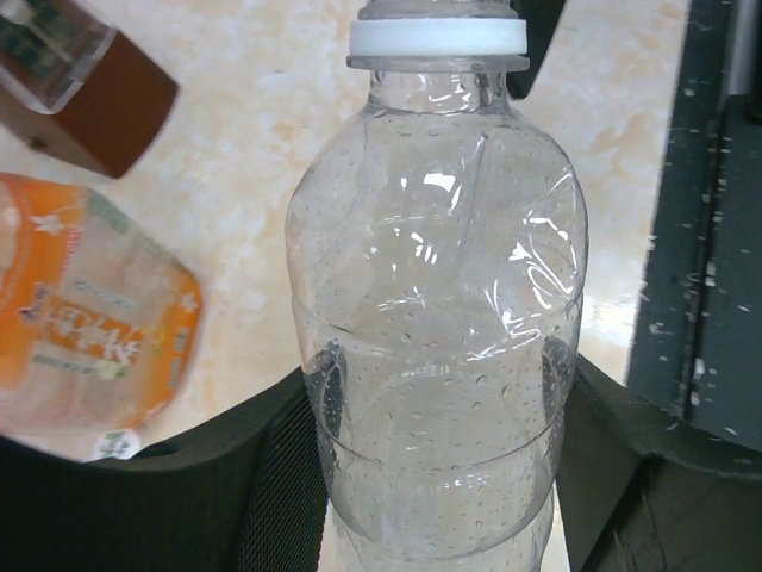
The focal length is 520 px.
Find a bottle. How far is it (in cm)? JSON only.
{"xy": [439, 235], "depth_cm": 8.7}
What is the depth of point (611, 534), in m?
0.088
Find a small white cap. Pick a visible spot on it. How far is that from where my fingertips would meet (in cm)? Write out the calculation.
Where the fingertips would meet: pixel (446, 353), depth ≈ 14.9 cm
Small white cap: pixel (407, 36), depth ≈ 8.6 cm
Forward = object depth - fingertip depth = 8.6 - 14.9 = -6.3 cm
Right of the fingertips ≈ -0.7 cm
Down from the fingertips ≈ -6.1 cm
Distance = √(forward² + right² + down²) = √((-6.3)² + (-0.7)² + (-6.1)²) = 8.8 cm
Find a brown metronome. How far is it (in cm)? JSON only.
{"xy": [43, 64], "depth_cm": 32.0}
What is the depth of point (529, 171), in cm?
9.4
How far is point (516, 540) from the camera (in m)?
0.109
